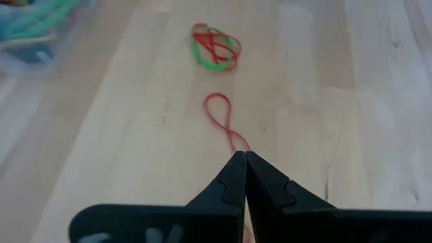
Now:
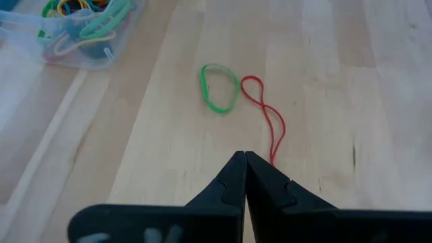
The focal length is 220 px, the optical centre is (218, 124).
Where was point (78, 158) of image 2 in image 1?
out of view
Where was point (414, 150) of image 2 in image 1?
[390, 188]
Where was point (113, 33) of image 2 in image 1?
[52, 33]
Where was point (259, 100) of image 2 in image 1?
[224, 123]
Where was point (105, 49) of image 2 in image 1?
[39, 53]
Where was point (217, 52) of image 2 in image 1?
[181, 62]
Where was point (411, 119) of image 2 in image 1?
[388, 152]
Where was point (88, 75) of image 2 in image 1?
[19, 83]
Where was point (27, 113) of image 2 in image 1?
out of view
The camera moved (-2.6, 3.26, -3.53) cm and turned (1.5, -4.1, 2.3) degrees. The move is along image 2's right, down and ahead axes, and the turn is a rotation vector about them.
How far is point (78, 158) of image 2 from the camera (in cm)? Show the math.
Match in image 1: out of view, so can't triangulate
Depth ≈ 22.4 cm
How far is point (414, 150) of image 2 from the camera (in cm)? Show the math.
Match in image 1: (390, 188)
Lens distortion: small
With the camera's turn undone = (390, 188) rotated by (-1.5, 4.1, -2.3) degrees = (421, 191)
Disparity in y = 191 - 150 = 41 px
Pixels from centre = 191 - 124 = 67 px
Depth = (focal length · move down - pixels from centre · move ahead) / disparity = (220 · 3.26 - 67 · (-3.53)) / 41 = (717.2 - (-236.51)) / 41 = 953.71 / 41 = 23.3 cm
